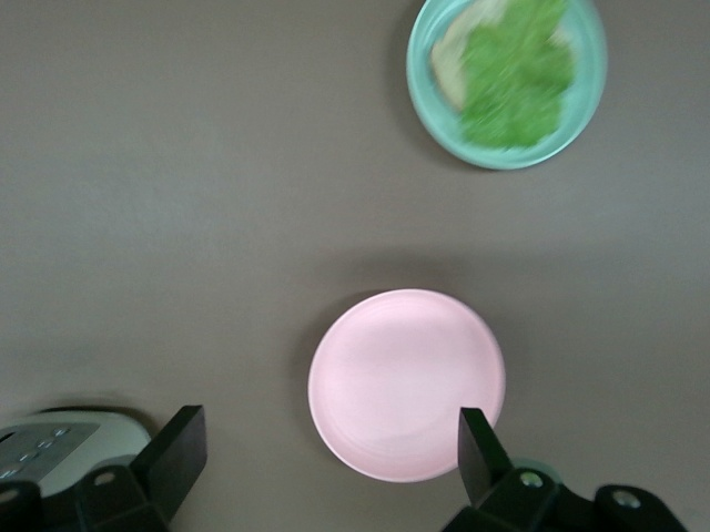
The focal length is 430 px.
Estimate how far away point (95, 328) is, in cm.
41.9
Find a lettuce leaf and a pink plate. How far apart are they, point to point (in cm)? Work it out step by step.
Lettuce leaf: pixel (518, 69), depth ≈ 41.3 cm
Pink plate: pixel (411, 357), depth ≈ 44.9 cm
Gap across the image ≈ 30.2 cm
Depth gap = 44.9 - 41.3 = 3.6 cm
Total distance = √(gap across the image² + depth gap²) = √(30.2² + 3.6²) = 30.4 cm
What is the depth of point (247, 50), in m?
0.41
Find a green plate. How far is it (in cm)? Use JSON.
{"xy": [582, 27], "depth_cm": 42.7}
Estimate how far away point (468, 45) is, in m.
0.41
